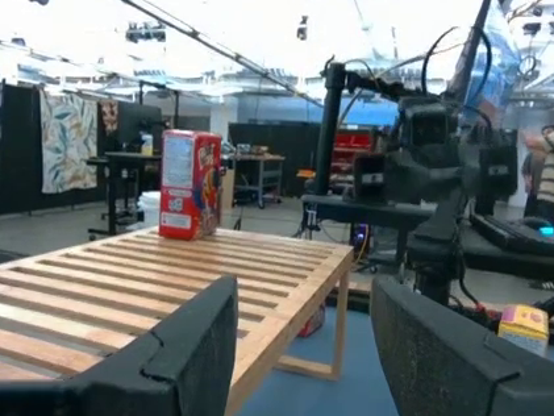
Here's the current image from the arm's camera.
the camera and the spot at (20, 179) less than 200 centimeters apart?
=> Nope.
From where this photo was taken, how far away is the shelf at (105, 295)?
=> 29 centimeters.
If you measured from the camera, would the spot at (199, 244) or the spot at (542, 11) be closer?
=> The spot at (199, 244).
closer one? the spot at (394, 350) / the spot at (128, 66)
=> The spot at (394, 350).
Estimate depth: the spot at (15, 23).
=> 437 centimeters.
